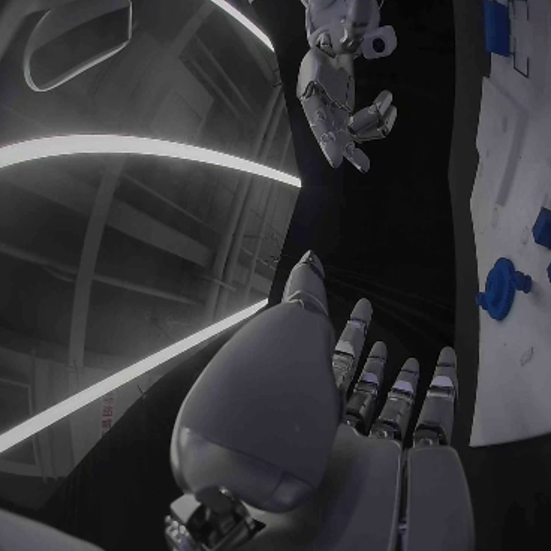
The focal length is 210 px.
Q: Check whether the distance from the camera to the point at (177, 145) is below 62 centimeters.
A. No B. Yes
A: A
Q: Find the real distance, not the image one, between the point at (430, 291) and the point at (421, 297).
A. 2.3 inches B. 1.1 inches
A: A
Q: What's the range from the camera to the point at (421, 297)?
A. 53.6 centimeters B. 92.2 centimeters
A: B
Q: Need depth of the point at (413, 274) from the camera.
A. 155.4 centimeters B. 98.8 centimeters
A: B
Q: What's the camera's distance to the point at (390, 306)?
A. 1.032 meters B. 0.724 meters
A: A
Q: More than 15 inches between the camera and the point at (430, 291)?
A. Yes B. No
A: A
